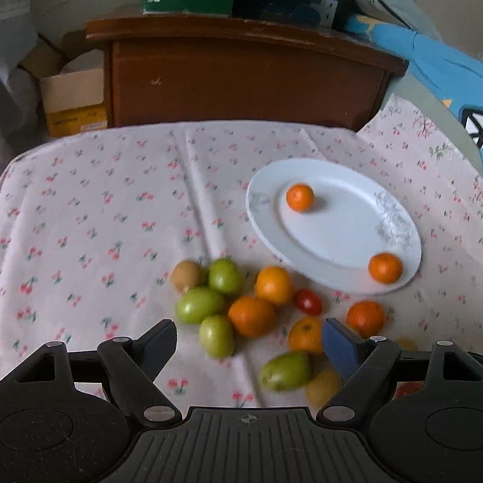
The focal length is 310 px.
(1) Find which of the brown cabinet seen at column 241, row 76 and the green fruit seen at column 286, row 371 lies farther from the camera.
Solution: the brown cabinet
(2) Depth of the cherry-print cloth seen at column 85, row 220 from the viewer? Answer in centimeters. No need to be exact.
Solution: 27 cm
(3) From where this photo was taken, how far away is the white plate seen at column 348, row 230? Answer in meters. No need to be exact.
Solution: 0.32 m
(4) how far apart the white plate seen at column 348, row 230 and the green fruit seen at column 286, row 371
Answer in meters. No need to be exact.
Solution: 0.18 m
